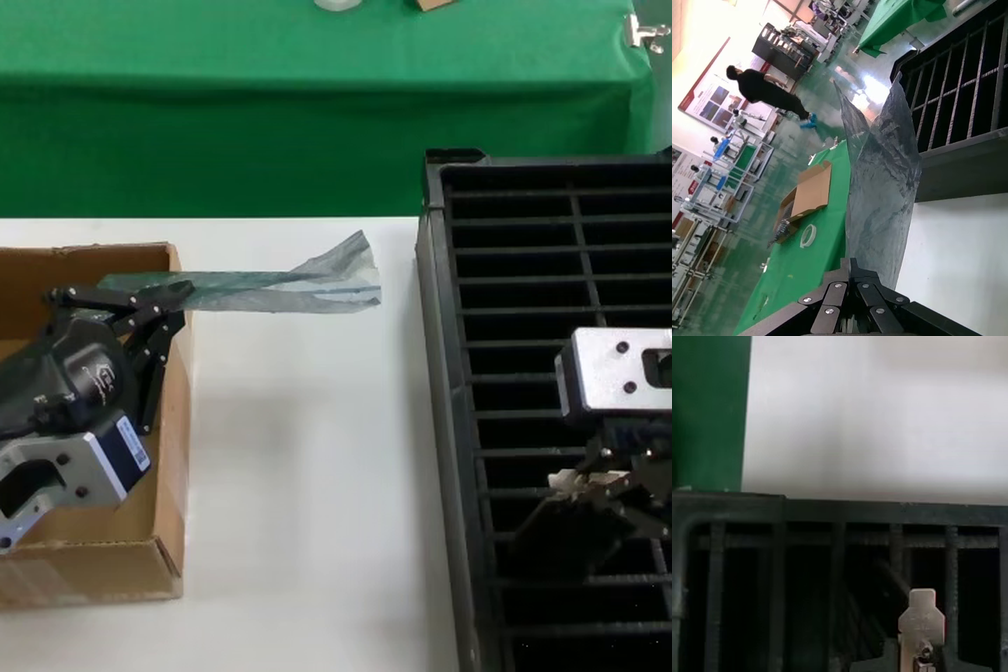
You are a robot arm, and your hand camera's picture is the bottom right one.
Operator: how far past the point at x=966, y=588 is the point at x=706, y=368, depth-wise
I need it in centimetres. A rough figure will do.
Robot: Depth difference is 69 cm.
Operator: Which is farther from the spot the photo was taken from, the point at x=995, y=341 or the point at x=946, y=541?
Robot: I'd go with the point at x=995, y=341.
Operator: Now find how far the point at x=681, y=550 is from the point at x=946, y=541. I need it in centimetres. A rough figure will do.
Robot: Just about 16 cm.
Operator: is the point at x=745, y=476 closer than 19 cm to the camera
Robot: No
Operator: what depth is the point at x=847, y=506 at
I need it in centimetres. A rough figure will do.
Robot: Maybe 31 cm.
